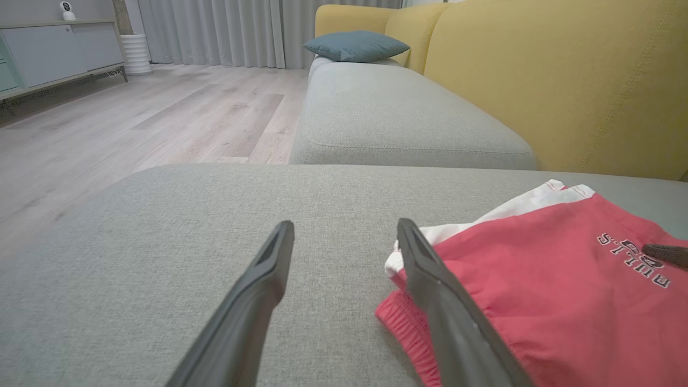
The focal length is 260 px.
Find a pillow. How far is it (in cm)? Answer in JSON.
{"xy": [357, 46], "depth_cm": 144.9}
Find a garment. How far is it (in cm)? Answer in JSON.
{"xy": [579, 234], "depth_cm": 22.2}
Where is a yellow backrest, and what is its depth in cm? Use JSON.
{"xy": [570, 66], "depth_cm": 55.1}
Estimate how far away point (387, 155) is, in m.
0.544
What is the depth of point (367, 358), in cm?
15.6
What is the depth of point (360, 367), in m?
0.152
